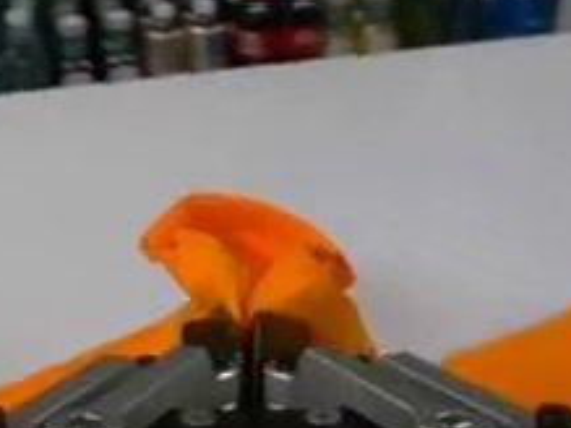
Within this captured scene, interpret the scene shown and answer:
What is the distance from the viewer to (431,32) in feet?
4.463

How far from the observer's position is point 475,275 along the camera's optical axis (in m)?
0.436

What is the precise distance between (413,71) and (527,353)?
29.3 centimetres

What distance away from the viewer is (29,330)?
1.314 ft

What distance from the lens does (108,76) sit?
1.340m

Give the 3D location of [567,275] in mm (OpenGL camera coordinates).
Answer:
(134, -28, -437)

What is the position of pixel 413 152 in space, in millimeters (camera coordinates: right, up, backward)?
(76, 38, -532)

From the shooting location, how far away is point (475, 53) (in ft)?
2.123

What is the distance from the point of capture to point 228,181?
50.4 centimetres

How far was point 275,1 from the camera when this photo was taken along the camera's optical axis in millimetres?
1347

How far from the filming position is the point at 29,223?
1.539ft

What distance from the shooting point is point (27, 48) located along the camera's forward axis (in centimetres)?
127.6

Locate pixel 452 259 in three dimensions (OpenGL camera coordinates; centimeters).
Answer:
(8.1, -2.1, -44.6)

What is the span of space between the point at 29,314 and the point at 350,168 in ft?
0.682
